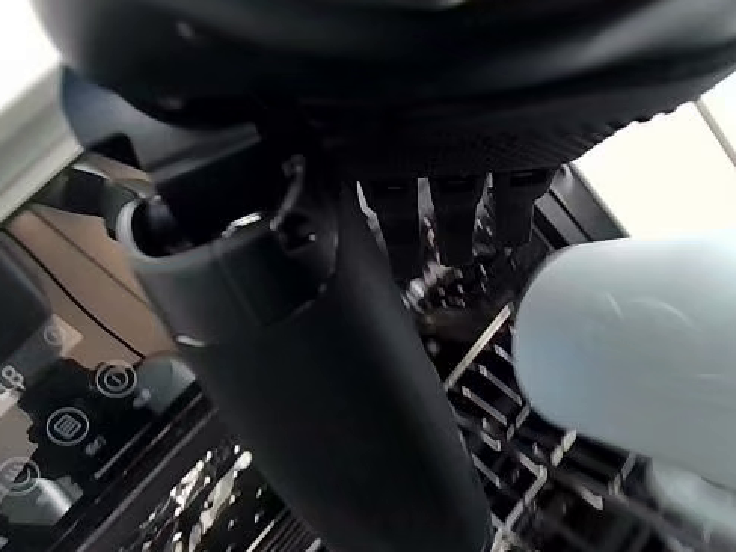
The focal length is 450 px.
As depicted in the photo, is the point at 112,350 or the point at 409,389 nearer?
the point at 409,389

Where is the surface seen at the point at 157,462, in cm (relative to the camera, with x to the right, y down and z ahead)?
(-9.1, 8.1, 20.0)

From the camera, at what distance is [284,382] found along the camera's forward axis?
0.067 metres

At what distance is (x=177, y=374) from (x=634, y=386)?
18.1 centimetres

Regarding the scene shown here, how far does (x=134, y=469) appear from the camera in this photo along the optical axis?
0.649ft

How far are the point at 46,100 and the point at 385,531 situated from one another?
188 mm

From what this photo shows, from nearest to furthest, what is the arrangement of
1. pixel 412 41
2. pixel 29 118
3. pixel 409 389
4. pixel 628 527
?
pixel 412 41 < pixel 409 389 < pixel 29 118 < pixel 628 527

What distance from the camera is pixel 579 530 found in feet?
0.769

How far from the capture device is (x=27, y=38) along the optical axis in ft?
0.612

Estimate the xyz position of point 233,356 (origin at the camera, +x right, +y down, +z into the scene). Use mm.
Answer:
(-19, 11, 65)

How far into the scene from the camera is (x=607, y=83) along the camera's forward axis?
0.051 metres

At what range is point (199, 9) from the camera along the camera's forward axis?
5.0 centimetres

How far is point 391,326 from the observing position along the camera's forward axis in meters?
0.075

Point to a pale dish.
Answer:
(712, 349)

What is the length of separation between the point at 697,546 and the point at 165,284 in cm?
30.3

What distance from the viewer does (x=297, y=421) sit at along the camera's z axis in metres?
0.070

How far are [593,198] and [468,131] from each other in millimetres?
238

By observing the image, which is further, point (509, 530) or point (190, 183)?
point (509, 530)
